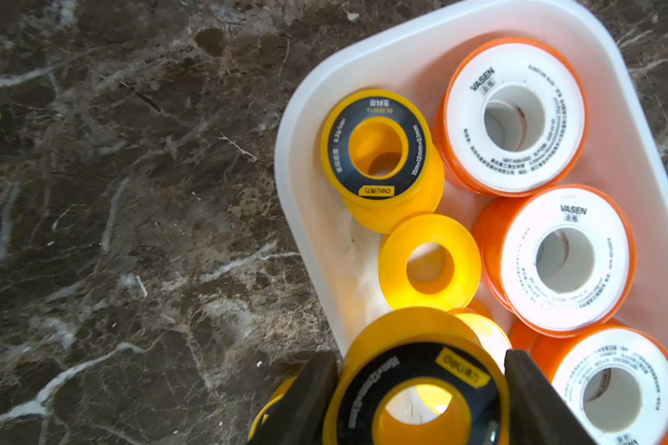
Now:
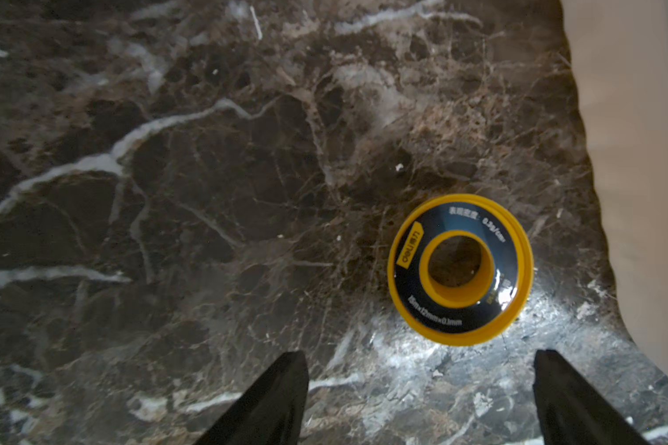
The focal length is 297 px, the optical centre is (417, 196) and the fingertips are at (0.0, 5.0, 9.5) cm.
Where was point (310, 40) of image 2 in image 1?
[183, 290]
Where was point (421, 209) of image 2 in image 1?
[278, 390]
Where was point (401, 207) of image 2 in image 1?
[265, 391]
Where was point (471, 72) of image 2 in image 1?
[302, 289]
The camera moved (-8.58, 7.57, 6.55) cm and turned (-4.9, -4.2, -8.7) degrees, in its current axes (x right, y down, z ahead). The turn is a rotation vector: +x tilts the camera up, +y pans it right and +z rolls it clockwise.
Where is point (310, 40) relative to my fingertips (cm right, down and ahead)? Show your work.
Match in image 1: (183, 290)
Lens distortion: small, but non-square pixels can throw off triangulation
Estimated depth ≈ 12.2 cm
Right of the camera ≈ -4.4 cm
Down from the camera ≈ -6.0 cm
Offset = (right, down, depth) − fingertips = (-4.4, -6.0, 12.2) − (0.0, 5.0, 9.5) = (-4.4, -11.0, 2.7) cm
Between the fingers? no
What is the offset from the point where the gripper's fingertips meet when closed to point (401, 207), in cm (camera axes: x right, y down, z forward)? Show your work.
Match in image 1: (265, 391)
Lens distortion: small
Corrected for the turn = (265, 391) rotated by (4.9, 4.2, 8.7) degrees = (274, 329)
Shift in x = 274 − 401 = -127 px
Pixels from centre = 274 − 417 = -143 px
Depth = (focal length × move right − pixels from centre × move ahead) / shift = (297 × (-8.58) − (-143) × 6.55) / (-127) = (-2548.26 − (-936.65)) / (-127) = -1611.61 / (-127) = 12.7 cm
Right of the camera = (x − centre x) × depth / focal length = (401 − 417) × 12.7 / 297 = -0.7 cm
Down from the camera = (y − centre y) × depth / focal length = (207 − 196) × 12.7 / 297 = 0.5 cm
Offset = (right, down, depth) − fingertips = (-0.7, 0.5, 12.7) − (0.0, 5.0, 9.5) = (-0.7, -4.5, 3.2) cm
Between the fingers? no
